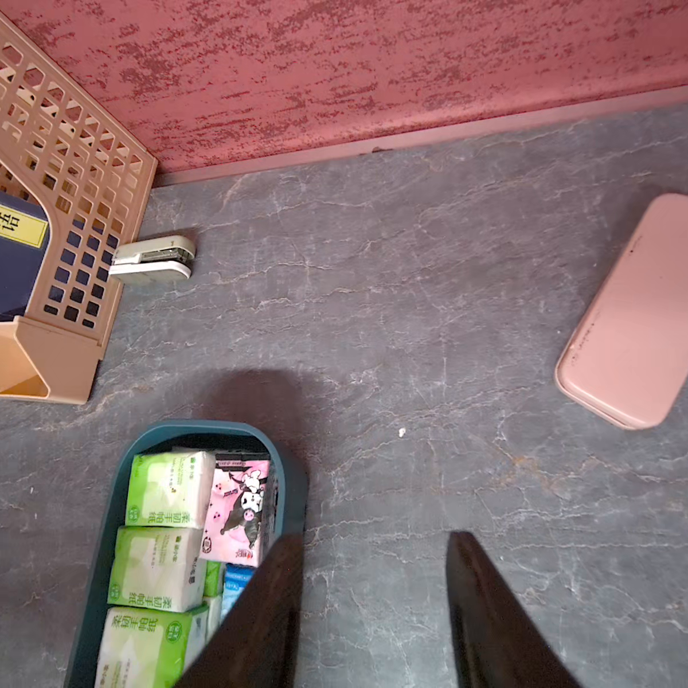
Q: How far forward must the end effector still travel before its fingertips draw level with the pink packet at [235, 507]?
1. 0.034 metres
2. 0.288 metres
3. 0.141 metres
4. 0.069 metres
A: 3.
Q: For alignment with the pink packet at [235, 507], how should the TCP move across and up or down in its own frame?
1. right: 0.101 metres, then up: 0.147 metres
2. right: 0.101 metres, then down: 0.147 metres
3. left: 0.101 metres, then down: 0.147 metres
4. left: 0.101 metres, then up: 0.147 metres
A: 3.
